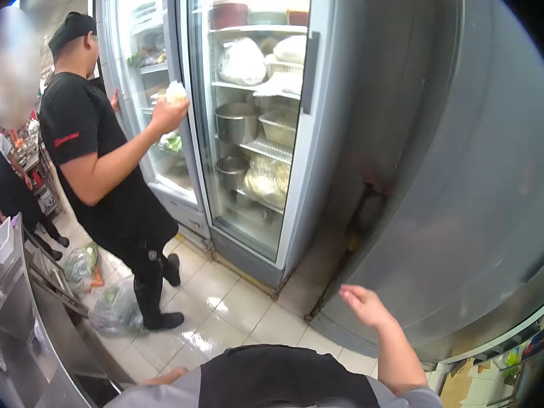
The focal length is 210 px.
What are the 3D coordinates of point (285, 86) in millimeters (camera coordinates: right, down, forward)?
(51, -388, 612)

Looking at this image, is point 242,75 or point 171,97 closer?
point 171,97

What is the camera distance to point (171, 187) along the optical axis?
4.377 feet

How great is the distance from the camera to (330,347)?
1097mm

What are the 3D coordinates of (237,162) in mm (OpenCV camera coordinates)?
(-174, -210, 1035)

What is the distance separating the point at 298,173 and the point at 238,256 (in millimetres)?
848

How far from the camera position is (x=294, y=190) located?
0.71 meters

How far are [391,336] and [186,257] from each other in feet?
5.03

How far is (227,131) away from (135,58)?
819mm

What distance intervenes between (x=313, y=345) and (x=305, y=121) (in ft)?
4.20

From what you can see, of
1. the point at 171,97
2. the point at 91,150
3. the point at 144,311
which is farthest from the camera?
the point at 144,311

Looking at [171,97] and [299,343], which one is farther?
[299,343]

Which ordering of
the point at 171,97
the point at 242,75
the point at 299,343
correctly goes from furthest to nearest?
the point at 299,343 > the point at 242,75 > the point at 171,97

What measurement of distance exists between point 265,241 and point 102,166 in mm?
878

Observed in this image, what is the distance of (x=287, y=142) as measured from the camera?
838 millimetres

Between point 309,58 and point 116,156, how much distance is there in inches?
20.47

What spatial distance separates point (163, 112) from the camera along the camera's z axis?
468mm

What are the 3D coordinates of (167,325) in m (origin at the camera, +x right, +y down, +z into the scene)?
(-0.703, 0.828, 1.121)

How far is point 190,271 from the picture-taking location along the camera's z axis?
151.2 cm

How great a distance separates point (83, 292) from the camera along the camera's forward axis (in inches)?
40.11

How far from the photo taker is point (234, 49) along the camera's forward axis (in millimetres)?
601

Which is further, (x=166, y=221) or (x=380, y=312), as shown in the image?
(x=166, y=221)

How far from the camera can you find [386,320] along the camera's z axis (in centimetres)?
34.4
